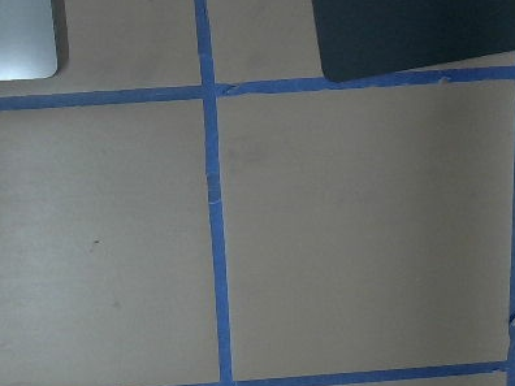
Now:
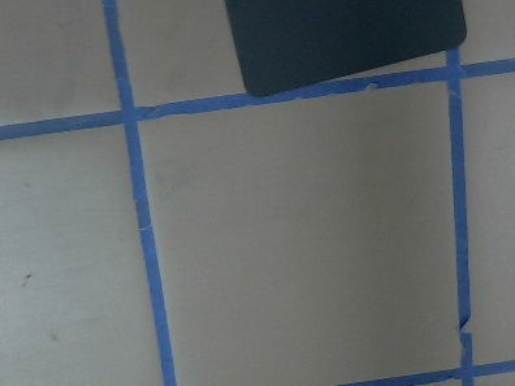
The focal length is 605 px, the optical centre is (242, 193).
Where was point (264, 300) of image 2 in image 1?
[323, 281]
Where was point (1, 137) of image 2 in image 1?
[83, 103]
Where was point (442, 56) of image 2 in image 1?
[513, 55]
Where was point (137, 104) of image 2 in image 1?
[217, 81]
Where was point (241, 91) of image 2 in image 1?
[318, 75]
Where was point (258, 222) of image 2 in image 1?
[323, 204]
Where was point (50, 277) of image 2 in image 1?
[117, 244]
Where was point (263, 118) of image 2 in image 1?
[337, 103]
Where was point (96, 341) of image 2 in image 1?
[156, 310]
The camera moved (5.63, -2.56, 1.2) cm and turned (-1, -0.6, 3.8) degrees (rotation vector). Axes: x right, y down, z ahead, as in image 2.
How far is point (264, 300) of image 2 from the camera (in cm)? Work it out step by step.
In image 1: (323, 281)
Lens distortion: small
With the camera's turn undone = (323, 281) rotated by (1, 0.6, -3.8) degrees = (335, 265)
Shift in x = 335 - 264 = 71 px
Pixels from centre = 335 - 242 = 93 px
Depth = (focal length · move right - pixels from centre · move ahead) / shift = (605 · 5.63 - 93 · 1.2) / 71 = (3406.15 - 111.6) / 71 = 3294.55 / 71 = 46.4 cm
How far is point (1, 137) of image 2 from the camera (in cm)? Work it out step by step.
In image 1: (83, 103)
Lens distortion: small
With the camera's turn undone = (83, 103) rotated by (1, 0.6, -3.8) degrees = (83, 103)
Shift in x = 83 - 1 = 82 px
Pixels from centre = 83 - 242 = -159 px
Depth = (focal length · move right - pixels from centre · move ahead) / shift = (605 · 5.63 - (-159) · 1.2) / 82 = (3406.15 - (-190.8)) / 82 = 3596.95 / 82 = 43.9 cm
